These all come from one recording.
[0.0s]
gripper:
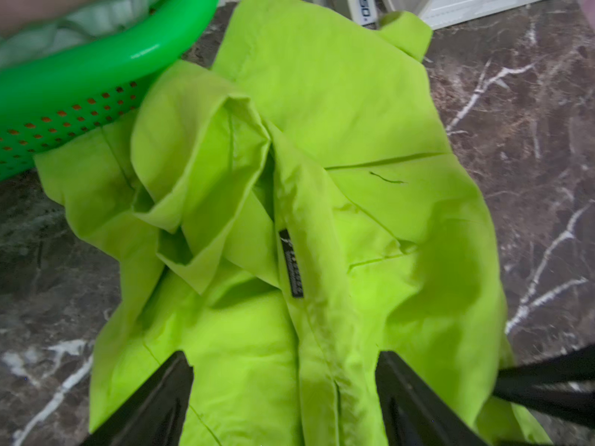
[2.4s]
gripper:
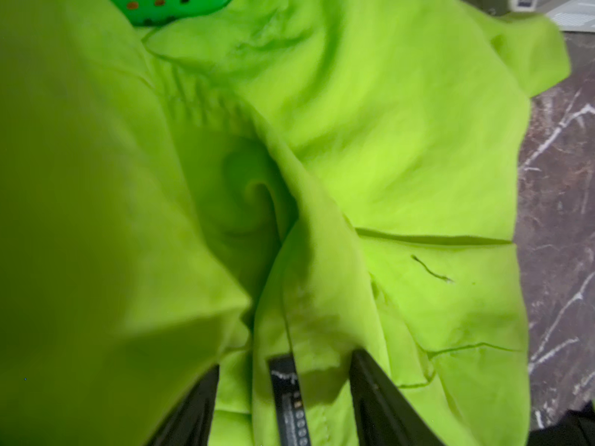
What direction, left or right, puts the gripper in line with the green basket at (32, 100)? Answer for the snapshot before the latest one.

left

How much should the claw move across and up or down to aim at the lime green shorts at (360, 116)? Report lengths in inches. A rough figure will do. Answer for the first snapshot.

2 right and 3 up

